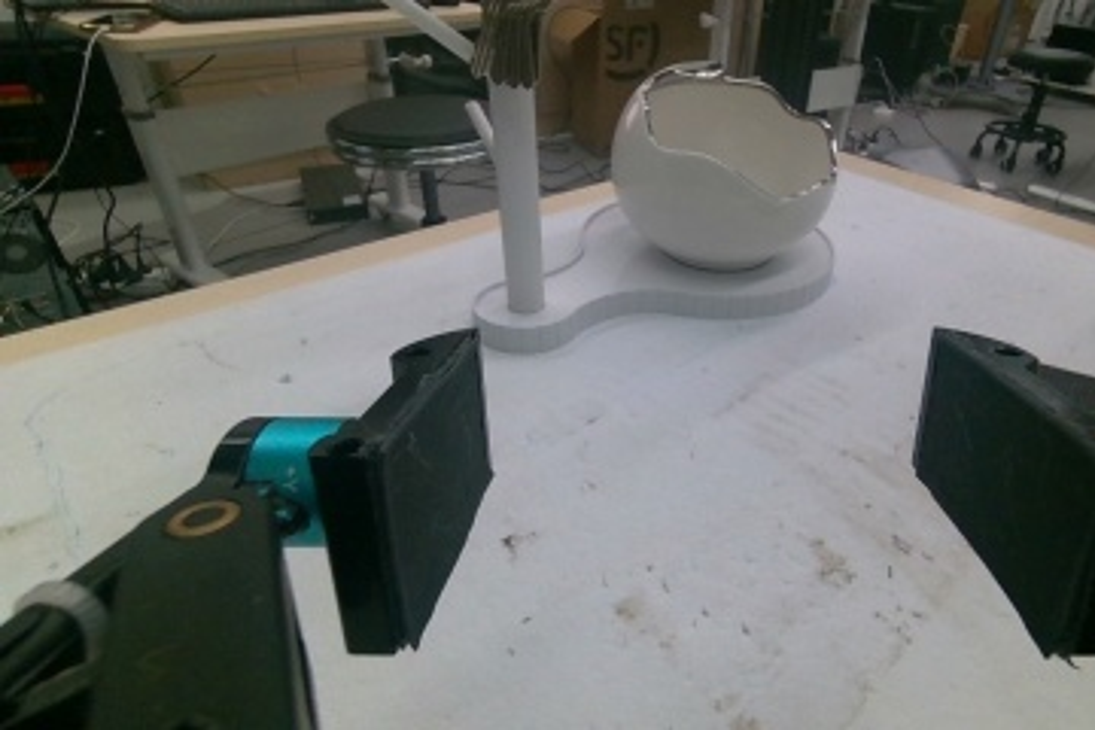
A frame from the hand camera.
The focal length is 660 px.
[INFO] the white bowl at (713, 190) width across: 0.120 m
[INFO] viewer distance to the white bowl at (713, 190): 0.347 m
